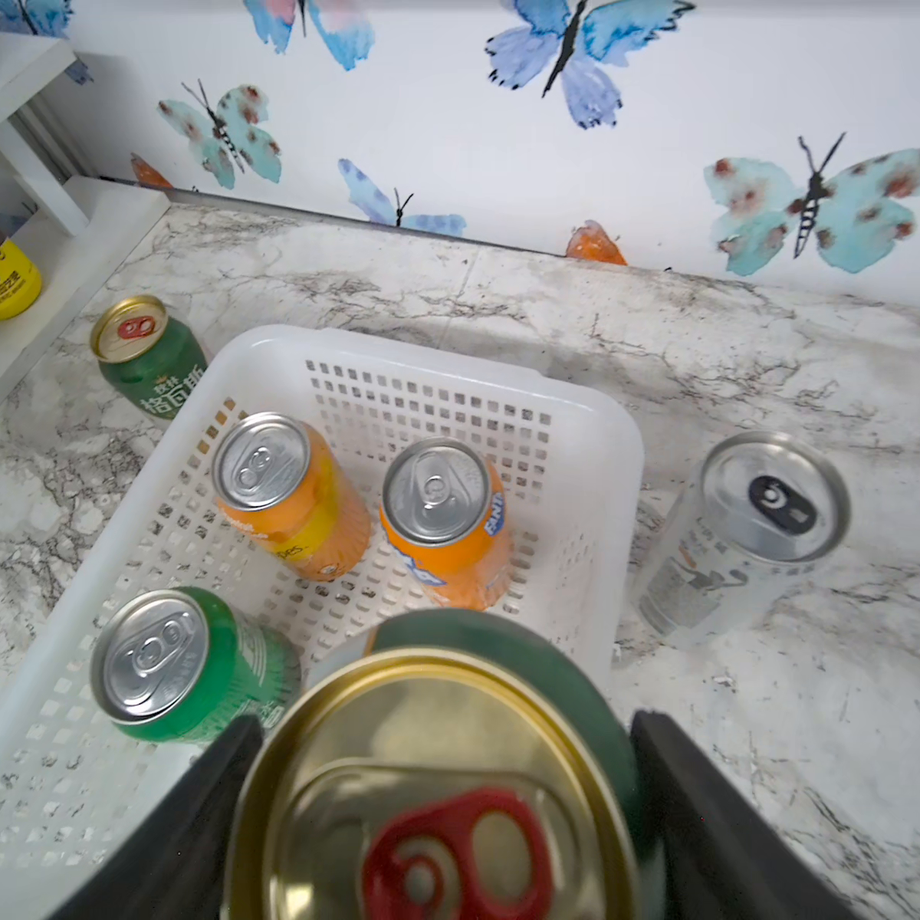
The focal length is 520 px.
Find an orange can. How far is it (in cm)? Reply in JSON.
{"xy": [287, 496], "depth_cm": 25.5}
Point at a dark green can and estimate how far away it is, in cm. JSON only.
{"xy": [149, 353], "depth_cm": 32.7}
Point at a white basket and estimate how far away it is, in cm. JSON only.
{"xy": [52, 787], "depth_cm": 25.7}
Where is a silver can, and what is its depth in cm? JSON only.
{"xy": [757, 522], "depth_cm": 19.8}
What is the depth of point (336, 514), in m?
0.29
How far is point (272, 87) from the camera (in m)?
0.47
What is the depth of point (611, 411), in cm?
27.0
